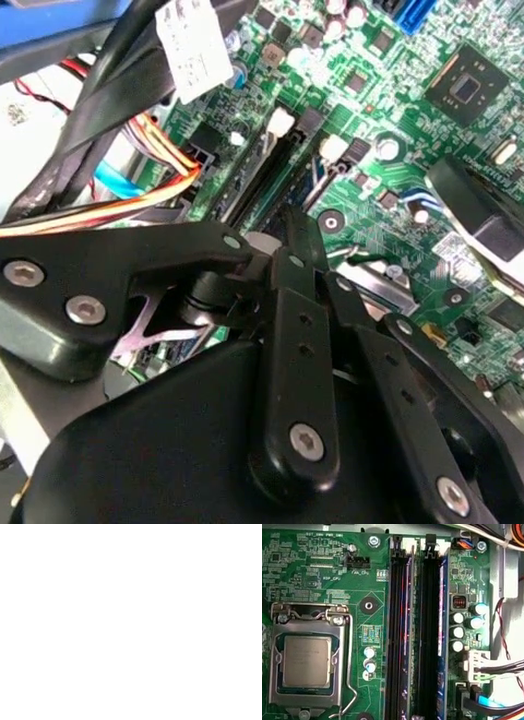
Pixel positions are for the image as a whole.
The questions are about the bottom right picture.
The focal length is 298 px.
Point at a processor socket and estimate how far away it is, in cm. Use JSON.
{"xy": [305, 662], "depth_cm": 18.7}
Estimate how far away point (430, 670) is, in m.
0.188
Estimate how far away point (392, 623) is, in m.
0.194
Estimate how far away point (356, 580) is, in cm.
19.8
